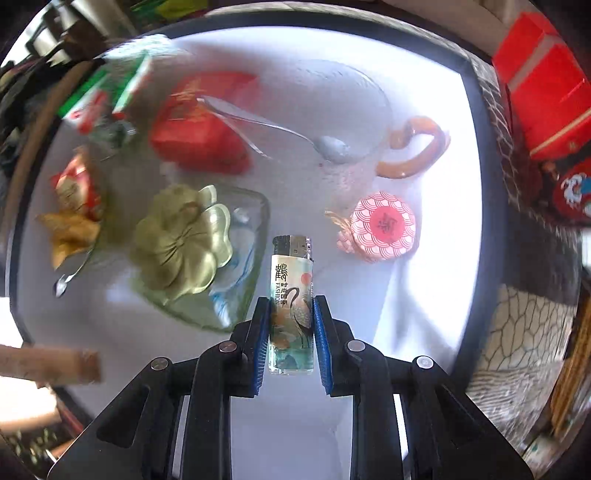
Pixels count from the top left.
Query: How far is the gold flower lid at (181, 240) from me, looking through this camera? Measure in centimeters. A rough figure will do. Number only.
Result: 14
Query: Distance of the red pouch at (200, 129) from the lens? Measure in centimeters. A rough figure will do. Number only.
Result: 13
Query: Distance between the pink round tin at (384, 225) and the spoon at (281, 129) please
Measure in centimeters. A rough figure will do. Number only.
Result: 11
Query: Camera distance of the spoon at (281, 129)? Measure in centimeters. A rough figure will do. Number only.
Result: 17
